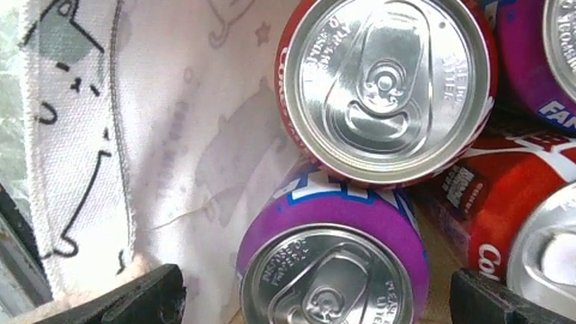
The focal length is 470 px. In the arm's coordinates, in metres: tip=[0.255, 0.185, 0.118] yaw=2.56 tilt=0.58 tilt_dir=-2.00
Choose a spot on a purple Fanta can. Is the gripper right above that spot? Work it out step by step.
Purple Fanta can: at (334, 269)
Going straight down, the gripper lands at: (325, 270)
Offset right in the image ≈ 0.004 m
Offset up in the image ≈ 0.004 m
Image right, in the arm's axes = (cos(yaw), sin(yaw)) = (cos(2.56), sin(2.56)) = (-0.836, 0.549)
Image up, in the arm's axes = (-sin(yaw), cos(yaw)) = (-0.549, -0.836)
Move = offset right × image right + offset up × image up = 0.004 × (-0.836, 0.549) + 0.004 × (-0.549, -0.836) = (-0.006, -0.001) m
Target = tip + move = (0.255, 0.185) + (-0.006, -0.001) = (0.249, 0.184) m
Distance to move = √((-0.006)² + (-0.001)²) = 0.006 m
Lined up (within 0.02 m)? 0.006 < 0.02, so yes
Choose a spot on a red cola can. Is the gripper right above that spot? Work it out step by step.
Red cola can: at (386, 83)
Going straight down, the gripper lands at: (325, 270)
Offset right in the image ≈ 0.018 m
Offset up in the image ≈ 0.057 m
Image right, in the arm's axes = (cos(yaw), sin(yaw)) = (cos(2.56), sin(2.56)) = (-0.836, 0.549)
Image up, in the arm's axes = (-sin(yaw), cos(yaw)) = (-0.549, -0.836)
Move = offset right × image right + offset up × image up = 0.018 × (-0.836, 0.549) + 0.057 × (-0.549, -0.836) = (-0.046, -0.038) m
Target = tip + move = (0.255, 0.185) + (-0.046, -0.038) = (0.209, 0.147) m
Distance to move = √((-0.046)² + (-0.038)²) = 0.060 m
Lined up (within 0.02 m)? 0.060 ≥ 0.02, so no
